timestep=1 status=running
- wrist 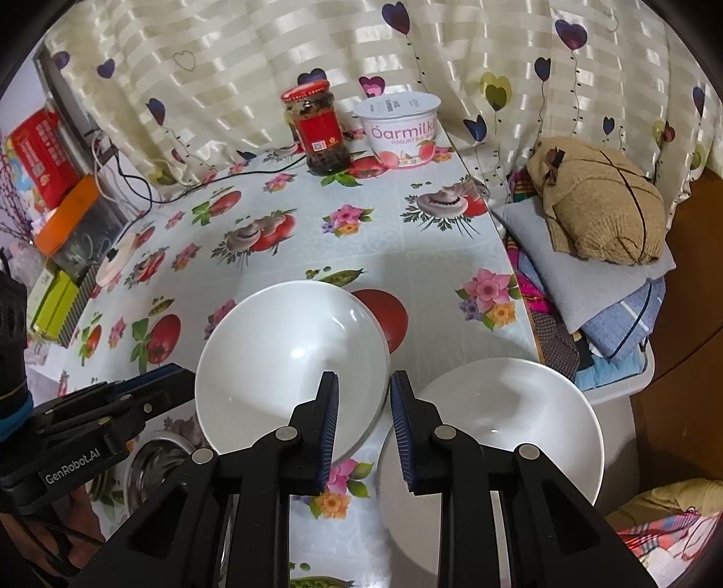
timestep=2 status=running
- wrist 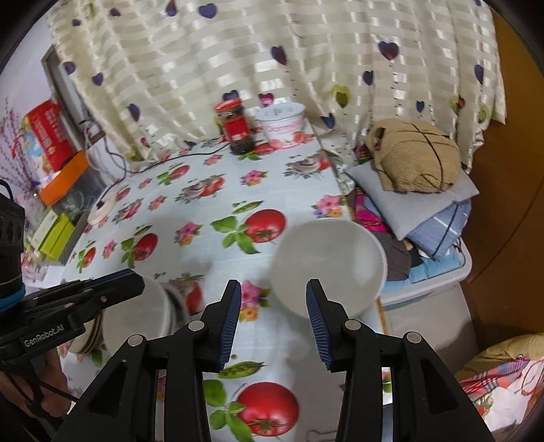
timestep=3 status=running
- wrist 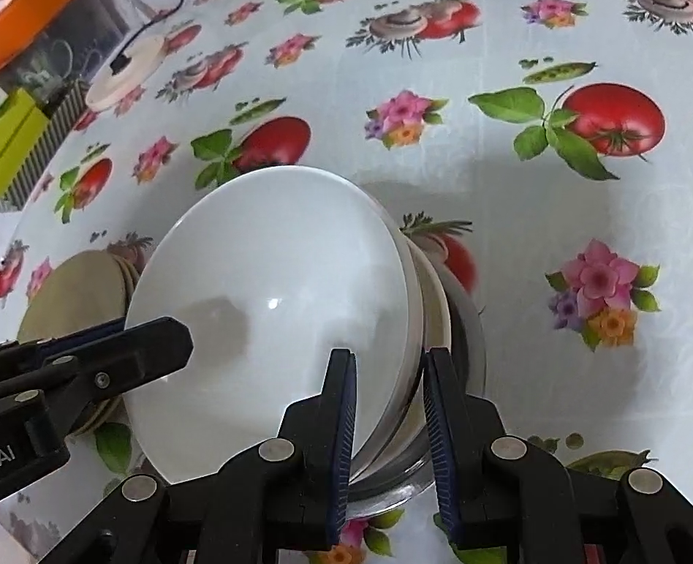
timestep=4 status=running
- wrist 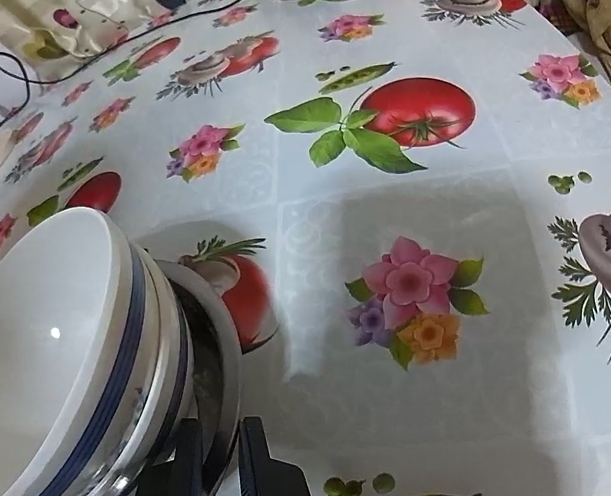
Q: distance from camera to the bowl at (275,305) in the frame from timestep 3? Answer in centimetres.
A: 18 cm.
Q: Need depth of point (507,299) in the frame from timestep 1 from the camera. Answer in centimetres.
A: 20 cm.
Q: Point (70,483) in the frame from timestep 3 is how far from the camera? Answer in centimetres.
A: 27 cm.
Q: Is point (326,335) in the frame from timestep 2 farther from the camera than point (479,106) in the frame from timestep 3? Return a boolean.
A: False
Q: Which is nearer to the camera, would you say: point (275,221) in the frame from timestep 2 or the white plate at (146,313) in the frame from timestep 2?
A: The white plate at (146,313) in the frame from timestep 2.
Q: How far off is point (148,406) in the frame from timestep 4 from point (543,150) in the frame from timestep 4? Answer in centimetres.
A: 21 cm.
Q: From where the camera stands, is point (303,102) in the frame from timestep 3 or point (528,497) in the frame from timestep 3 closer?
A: Point (528,497) in the frame from timestep 3.
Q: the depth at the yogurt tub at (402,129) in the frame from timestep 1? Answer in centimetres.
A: 28 cm.
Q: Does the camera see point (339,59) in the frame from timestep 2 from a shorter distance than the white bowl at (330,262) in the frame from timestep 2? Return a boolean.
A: False
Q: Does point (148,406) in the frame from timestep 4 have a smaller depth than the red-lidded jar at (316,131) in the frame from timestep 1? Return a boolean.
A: True
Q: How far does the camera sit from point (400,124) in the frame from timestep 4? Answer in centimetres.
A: 22 cm.
